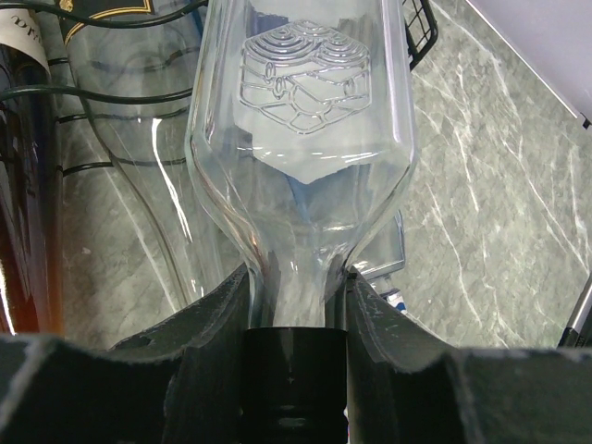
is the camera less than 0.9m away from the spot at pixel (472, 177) yes
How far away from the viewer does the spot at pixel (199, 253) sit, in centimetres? 28.6
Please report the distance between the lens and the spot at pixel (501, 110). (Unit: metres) 0.400
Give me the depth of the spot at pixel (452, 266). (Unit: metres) 0.341
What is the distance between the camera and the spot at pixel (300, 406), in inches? 4.0
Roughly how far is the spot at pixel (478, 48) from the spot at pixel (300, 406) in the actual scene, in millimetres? 432
